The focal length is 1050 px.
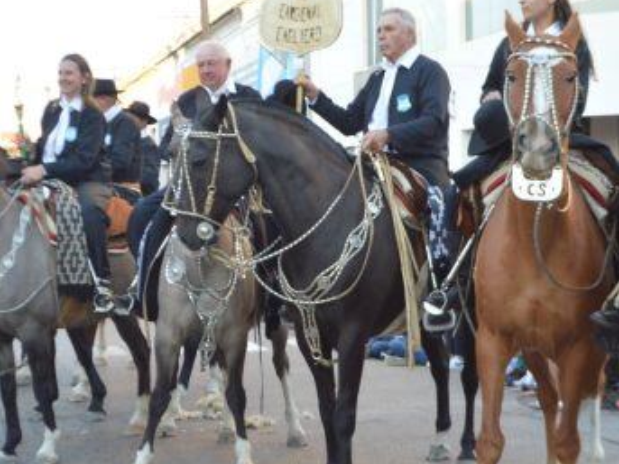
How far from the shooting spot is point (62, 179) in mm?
9339

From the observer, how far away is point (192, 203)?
21.7 ft

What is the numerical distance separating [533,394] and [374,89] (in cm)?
492

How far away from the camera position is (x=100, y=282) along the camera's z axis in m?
9.19

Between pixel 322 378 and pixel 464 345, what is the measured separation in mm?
1218

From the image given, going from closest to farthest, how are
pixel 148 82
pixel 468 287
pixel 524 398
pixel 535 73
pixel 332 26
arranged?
pixel 535 73
pixel 468 287
pixel 332 26
pixel 524 398
pixel 148 82

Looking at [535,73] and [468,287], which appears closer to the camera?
[535,73]

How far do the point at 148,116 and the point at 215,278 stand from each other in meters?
3.82

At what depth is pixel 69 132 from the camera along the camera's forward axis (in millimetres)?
9351

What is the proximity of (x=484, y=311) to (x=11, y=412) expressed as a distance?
430 cm

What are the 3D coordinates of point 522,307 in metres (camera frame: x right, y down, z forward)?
(1.11, 0.40, 5.41)

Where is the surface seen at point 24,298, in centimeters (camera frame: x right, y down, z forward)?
(-220, 52, 836)

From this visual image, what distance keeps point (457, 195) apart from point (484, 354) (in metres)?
1.35

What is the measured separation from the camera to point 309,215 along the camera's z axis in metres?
6.69

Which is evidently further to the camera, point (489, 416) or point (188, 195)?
point (188, 195)

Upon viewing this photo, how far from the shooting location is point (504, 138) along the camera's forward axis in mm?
6012

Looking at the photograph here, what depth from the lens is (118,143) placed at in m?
9.78

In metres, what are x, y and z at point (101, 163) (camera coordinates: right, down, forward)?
(-1.84, -0.61, 9.56)

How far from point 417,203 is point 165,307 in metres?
2.01

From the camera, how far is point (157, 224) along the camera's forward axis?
829 centimetres

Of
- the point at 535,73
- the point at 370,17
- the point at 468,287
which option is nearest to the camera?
the point at 535,73

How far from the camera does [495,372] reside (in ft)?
18.1

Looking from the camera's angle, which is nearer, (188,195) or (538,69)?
(538,69)
